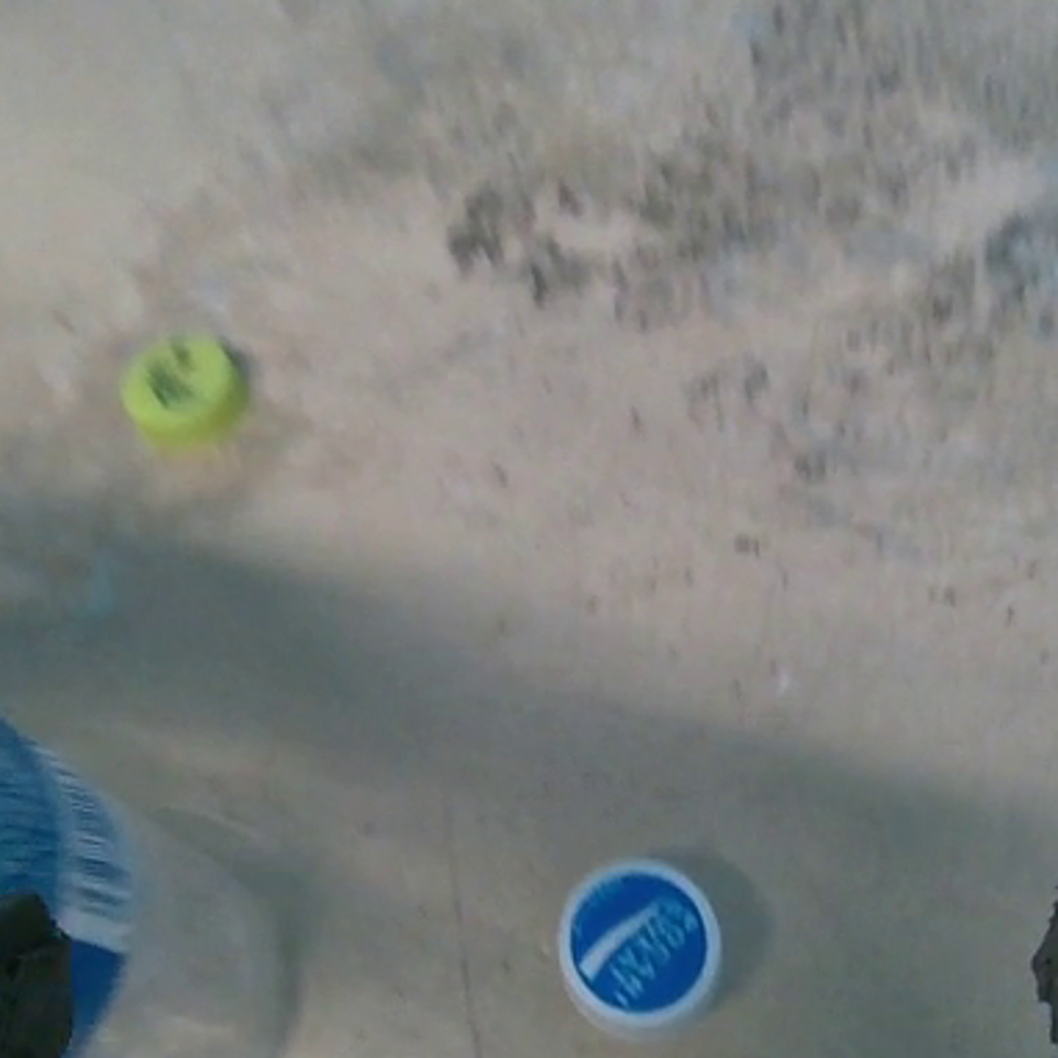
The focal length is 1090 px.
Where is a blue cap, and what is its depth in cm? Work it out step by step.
Pixel: (641, 948)
Opposite edges: (641, 862), (641, 1028)
Span in pixels = 1028 − 862 = 166 px
True span ≈ 2.8 cm
Distance from the camera = focal length × true span ÷ span in pixels = 1090 × 2.8 ÷ 166 = 18.4 cm
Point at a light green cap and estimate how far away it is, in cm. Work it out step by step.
Pixel: (181, 386)
Opposite edges: (127, 411), (245, 371)
Span in pixels = √((245 − 127)² + (411 − 371)²) = 125 px
True span ≈ 3.1 cm
Distance from the camera = focal length × true span ÷ span in pixels = 1090 × 3.1 ÷ 125 = 27.0 cm
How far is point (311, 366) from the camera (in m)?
0.290
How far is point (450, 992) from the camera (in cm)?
20.8
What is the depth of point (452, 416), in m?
0.276
